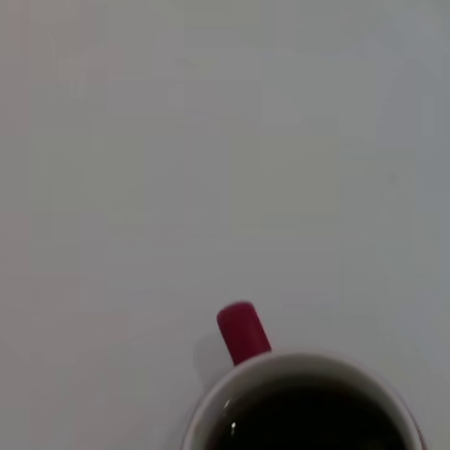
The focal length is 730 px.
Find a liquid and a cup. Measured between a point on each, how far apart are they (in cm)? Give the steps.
Liquid: pixel (301, 431), depth ≈ 29.1 cm
Cup: pixel (259, 367), depth ≈ 26.7 cm
Offset in the image plane ≈ 3.5 cm
Depth offset = 29.1 - 26.7 = 2.4 cm
Distance = sqrt(offset in the image plane^2 + depth offset^2) = sqrt(3.5^2 + 2.4^2) = 4.2 cm
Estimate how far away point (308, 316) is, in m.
0.357
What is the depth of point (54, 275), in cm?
39.0
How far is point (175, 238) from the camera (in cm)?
39.2
